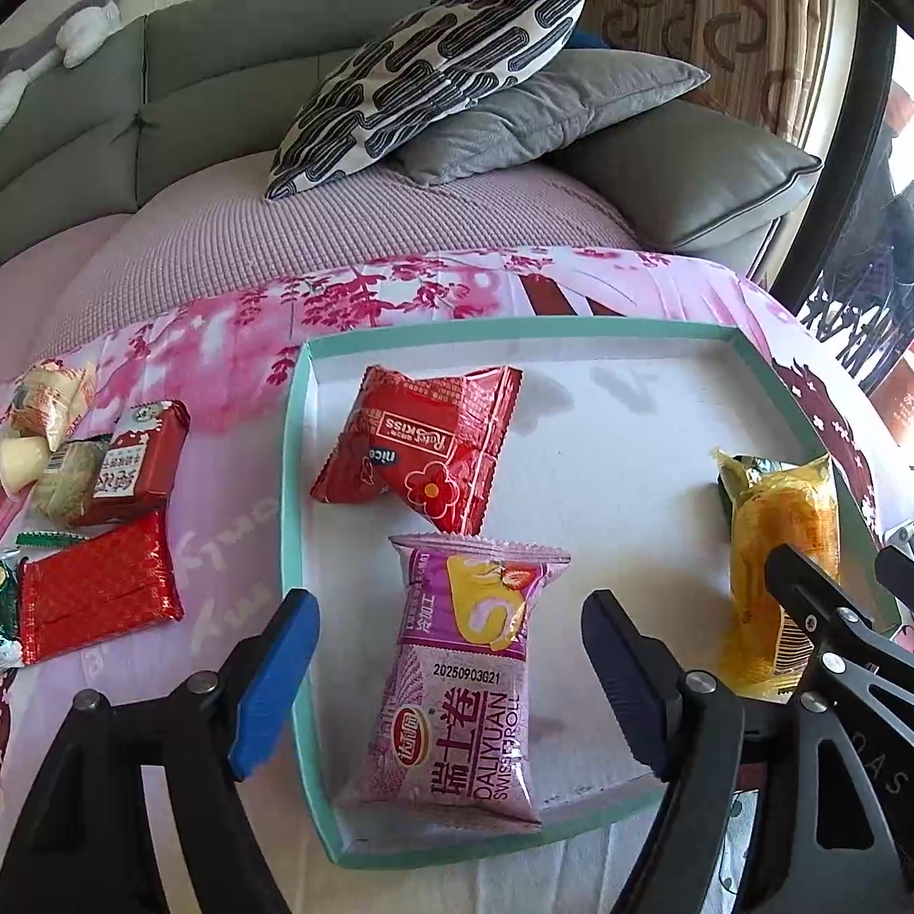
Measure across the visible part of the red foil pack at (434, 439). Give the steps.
Real size: about 6.1 cm
Endpoints: (348, 417), (497, 455)
Size in pixels = sqrt((497 - 348)^2 + (455 - 417)^2) = 154 px
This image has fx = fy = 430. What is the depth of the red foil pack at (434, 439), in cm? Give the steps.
Distance from the camera = focal length * real size / size in pixels = 430 * 6.1 / 154 = 17.0 cm
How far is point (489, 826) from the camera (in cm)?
10.4
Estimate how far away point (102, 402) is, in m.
0.229
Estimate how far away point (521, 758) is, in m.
0.110
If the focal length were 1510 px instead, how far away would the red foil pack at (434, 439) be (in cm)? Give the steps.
Distance from the camera = focal length * real size / size in pixels = 1510 * 6.1 / 154 = 59.8 cm
